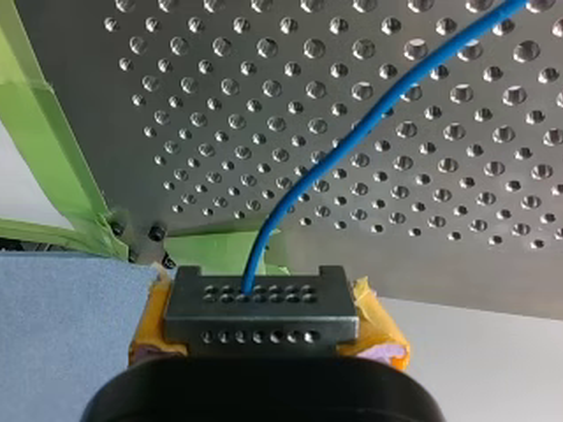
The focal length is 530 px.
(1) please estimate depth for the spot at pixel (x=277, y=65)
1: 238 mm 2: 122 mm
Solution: 1
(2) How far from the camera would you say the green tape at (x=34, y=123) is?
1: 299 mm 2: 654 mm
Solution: 1
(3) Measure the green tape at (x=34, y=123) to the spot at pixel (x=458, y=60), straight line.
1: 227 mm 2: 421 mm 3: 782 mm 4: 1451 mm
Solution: 1
